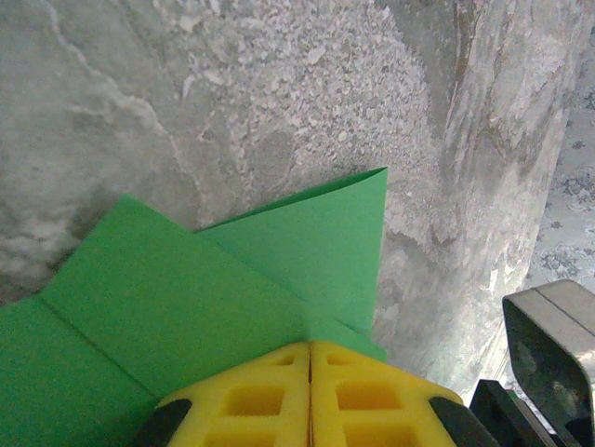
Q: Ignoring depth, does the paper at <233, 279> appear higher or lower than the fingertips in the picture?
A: Higher.
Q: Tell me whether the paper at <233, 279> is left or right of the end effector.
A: Left.
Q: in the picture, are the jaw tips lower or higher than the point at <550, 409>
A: Higher.
